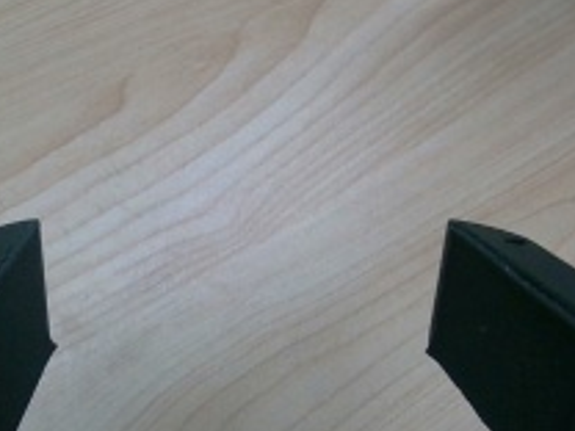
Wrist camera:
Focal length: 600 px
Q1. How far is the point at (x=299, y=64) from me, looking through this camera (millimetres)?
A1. Estimated at 231 millimetres.

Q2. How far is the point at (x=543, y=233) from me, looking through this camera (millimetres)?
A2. Estimated at 200 millimetres.

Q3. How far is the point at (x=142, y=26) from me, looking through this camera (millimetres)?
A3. Estimated at 234 millimetres.

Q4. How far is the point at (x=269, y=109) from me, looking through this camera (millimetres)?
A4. Estimated at 216 millimetres.

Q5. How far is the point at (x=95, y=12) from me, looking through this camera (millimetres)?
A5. Estimated at 236 millimetres.

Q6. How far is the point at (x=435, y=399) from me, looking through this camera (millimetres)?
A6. Estimated at 163 millimetres.

